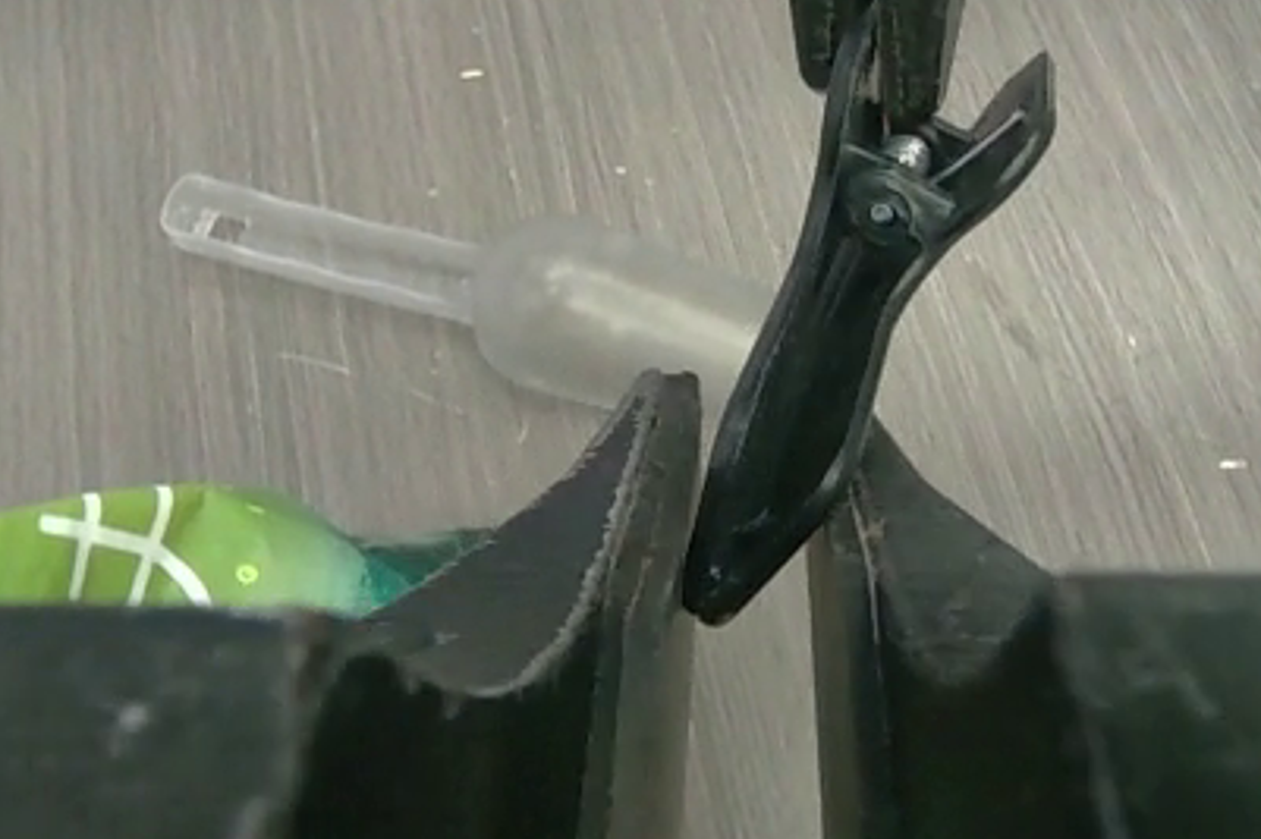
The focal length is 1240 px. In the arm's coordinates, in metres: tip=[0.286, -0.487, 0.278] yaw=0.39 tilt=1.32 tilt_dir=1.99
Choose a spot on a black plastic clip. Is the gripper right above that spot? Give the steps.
Black plastic clip: at (904, 193)
Going straight down, the gripper lands at: (849, 675)
Error right in the image ≈ 0.019 m
Error up in the image ≈ 0.013 m
Image right, in the arm's axes = (cos(yaw), sin(yaw)) = (cos(0.39), sin(0.39)) = (0.925, 0.380)
Image up, in the arm's axes = (-sin(yaw), cos(yaw)) = (-0.380, 0.925)
Move = error right × image right + error up × image up = 0.019 × (0.925, 0.380) + 0.013 × (-0.380, 0.925) = (0.013, 0.019) m
Target = tip + move = (0.286, -0.487) + (0.013, 0.019) = (0.299, -0.468) m
Distance to move = √(0.013² + 0.019²) = 0.023 m
Lined up (within 0.02 m)? 0.023 ≥ 0.02, so no
